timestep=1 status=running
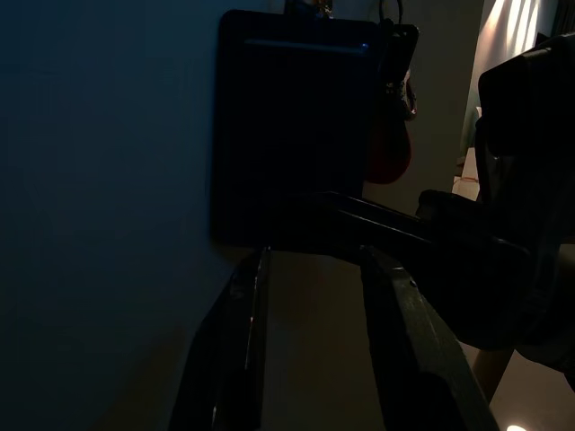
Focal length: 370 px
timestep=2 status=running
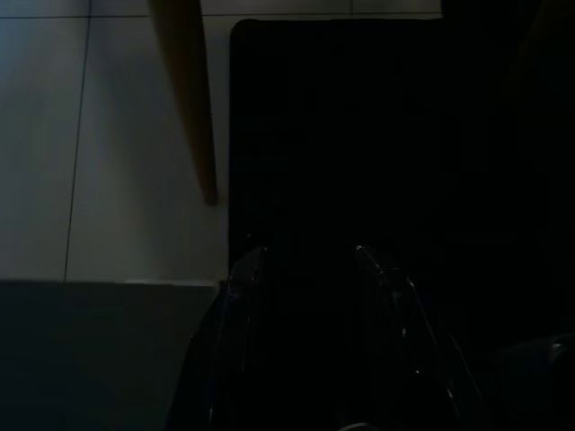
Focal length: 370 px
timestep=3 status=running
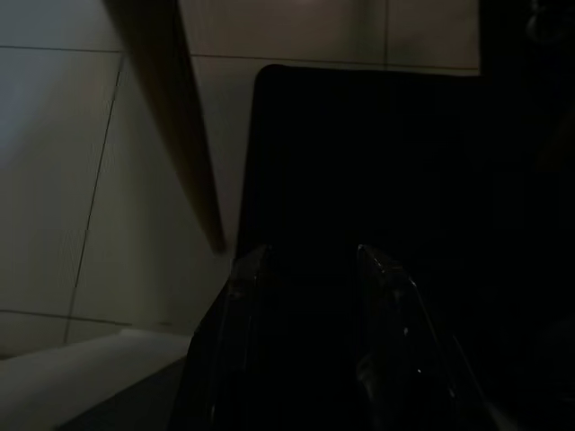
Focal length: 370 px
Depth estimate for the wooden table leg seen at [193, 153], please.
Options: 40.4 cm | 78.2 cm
40.4 cm
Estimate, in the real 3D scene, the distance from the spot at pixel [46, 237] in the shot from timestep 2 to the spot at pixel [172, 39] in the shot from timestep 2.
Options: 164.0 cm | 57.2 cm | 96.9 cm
57.2 cm
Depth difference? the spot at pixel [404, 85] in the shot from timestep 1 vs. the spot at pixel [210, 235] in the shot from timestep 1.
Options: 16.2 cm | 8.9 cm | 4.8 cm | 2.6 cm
4.8 cm
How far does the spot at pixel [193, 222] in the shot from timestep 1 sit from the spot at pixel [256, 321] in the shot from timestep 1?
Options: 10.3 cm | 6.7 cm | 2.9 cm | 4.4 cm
10.3 cm
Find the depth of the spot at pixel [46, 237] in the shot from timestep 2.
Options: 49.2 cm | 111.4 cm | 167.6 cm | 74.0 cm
74.0 cm
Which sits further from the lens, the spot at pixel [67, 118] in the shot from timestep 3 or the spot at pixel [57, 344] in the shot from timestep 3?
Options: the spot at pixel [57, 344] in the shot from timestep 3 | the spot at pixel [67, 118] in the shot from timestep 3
the spot at pixel [67, 118] in the shot from timestep 3
